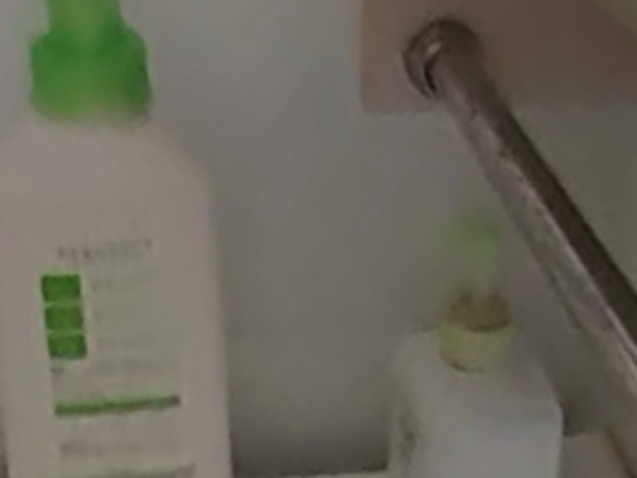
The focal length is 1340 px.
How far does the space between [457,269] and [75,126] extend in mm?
172

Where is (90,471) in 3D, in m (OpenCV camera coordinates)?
(-0.096, 0.098, 0.562)

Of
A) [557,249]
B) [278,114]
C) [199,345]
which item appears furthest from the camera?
[278,114]

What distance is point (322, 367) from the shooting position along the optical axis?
65.5cm

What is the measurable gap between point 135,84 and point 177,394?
5.05 inches

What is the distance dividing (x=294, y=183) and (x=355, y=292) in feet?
0.20

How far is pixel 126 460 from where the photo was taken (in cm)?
56.1

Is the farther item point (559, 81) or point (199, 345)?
point (199, 345)

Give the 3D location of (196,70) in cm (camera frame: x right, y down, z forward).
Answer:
(-5.8, -8.0, 64.5)

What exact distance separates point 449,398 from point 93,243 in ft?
0.55

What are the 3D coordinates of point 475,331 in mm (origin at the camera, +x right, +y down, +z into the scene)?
(66, 39, 556)

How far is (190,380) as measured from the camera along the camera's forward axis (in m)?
0.55

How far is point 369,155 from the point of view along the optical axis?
592mm

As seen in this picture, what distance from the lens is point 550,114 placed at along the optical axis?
20.08 inches

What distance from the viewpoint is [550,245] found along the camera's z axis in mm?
369

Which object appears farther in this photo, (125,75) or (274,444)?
(274,444)

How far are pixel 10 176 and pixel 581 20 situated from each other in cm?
22.4

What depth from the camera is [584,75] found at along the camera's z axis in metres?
0.48

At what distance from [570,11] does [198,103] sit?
24.4 centimetres

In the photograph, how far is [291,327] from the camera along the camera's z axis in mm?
661

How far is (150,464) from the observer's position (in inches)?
22.13

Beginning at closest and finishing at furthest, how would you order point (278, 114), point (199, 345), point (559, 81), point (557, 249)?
point (557, 249) → point (559, 81) → point (199, 345) → point (278, 114)

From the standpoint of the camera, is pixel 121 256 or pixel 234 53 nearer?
pixel 121 256
